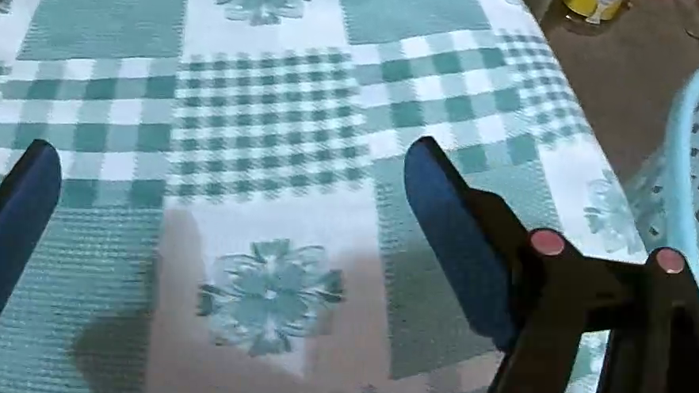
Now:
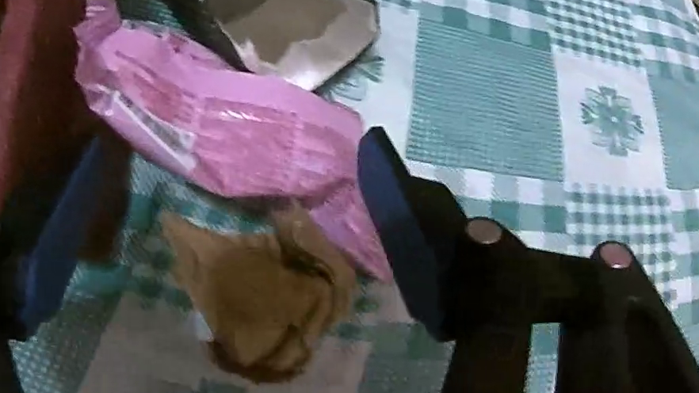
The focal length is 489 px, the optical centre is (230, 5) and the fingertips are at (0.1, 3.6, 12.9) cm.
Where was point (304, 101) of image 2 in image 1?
out of view
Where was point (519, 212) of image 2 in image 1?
[117, 85]
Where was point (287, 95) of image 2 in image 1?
out of view
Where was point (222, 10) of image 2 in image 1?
out of view
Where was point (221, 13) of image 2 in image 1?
out of view
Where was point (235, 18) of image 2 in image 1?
out of view
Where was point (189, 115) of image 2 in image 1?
out of view
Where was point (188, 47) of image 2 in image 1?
out of view
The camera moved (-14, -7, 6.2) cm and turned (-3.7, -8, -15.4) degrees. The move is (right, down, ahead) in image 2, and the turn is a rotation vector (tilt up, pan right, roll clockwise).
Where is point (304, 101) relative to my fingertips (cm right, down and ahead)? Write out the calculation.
Same point in image 1: out of view, so can't triangulate
Depth ≈ 13.6 cm
Right of the camera = (x - centre x) × depth / focal length = (304 - 230) × 13.6 / 489 = 2.1 cm
Down from the camera = (y - centre y) × depth / focal length = (101 - 5) × 13.6 / 489 = 2.7 cm
From the fingertips = (right, down, depth) - fingertips = (2.1, 2.7, 13.6) - (0.1, 3.6, 12.9) = (2.0, -0.9, 0.7) cm
Between the fingers? maybe
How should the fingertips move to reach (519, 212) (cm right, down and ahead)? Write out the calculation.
Same point in image 1: (117, 85)
Lens distortion: too large to triangulate
Depth ≈ 15.6 cm
Right of the camera ≈ 11.5 cm
Down from the camera ≈ 8.2 cm
From the fingertips = (right, down, depth) - fingertips = (11.5, 8.2, 15.6) - (0.1, 3.6, 12.9) = (11.4, 4.6, 2.7) cm
Between the fingers? no
